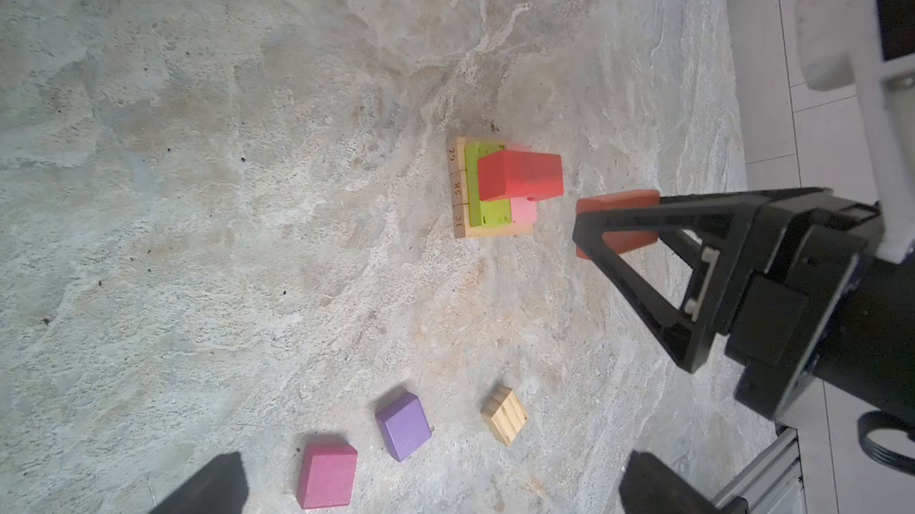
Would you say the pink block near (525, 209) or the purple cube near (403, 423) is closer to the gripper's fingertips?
purple cube
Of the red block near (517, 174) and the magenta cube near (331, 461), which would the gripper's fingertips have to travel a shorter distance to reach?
magenta cube
